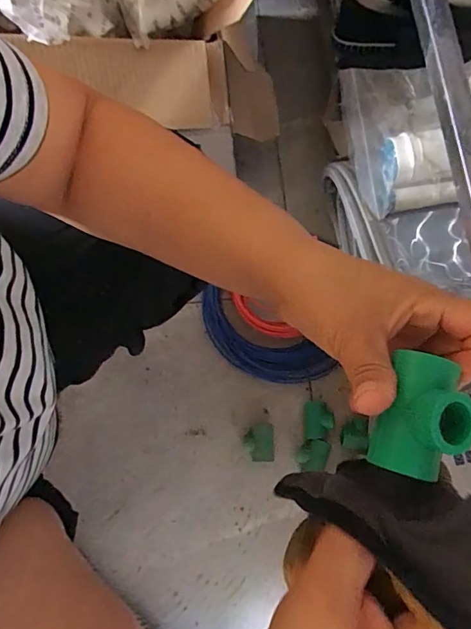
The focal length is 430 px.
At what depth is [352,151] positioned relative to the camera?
0.695 meters

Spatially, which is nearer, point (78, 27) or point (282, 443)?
point (78, 27)

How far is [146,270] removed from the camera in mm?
480

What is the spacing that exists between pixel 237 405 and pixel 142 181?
47.8 centimetres

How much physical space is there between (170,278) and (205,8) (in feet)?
1.056

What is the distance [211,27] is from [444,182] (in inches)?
15.27

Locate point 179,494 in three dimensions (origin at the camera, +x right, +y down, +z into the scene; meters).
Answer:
(-0.083, 0.281, 0.679)

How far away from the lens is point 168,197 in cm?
29.6

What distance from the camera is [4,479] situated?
277 millimetres

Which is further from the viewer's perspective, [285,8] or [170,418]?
[285,8]

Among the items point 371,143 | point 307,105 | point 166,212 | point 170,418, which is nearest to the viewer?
point 166,212

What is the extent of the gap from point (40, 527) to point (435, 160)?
26.17 inches

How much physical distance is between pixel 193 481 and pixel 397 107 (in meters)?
0.664

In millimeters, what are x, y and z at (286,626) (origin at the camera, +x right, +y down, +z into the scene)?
(23, 136, 184)

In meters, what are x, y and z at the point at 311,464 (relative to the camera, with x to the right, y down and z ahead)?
(0.121, 0.234, 0.659)

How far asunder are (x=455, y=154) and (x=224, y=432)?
509 millimetres

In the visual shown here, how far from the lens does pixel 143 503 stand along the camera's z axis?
677mm

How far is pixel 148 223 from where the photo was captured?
31.0cm

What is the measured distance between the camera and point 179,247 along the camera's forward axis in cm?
30.5

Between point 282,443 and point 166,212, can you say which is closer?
point 166,212

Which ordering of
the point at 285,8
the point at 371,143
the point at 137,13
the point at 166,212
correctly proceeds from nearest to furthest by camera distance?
1. the point at 166,212
2. the point at 137,13
3. the point at 371,143
4. the point at 285,8

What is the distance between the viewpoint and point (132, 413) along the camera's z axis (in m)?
0.716

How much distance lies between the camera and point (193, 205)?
28.5 cm
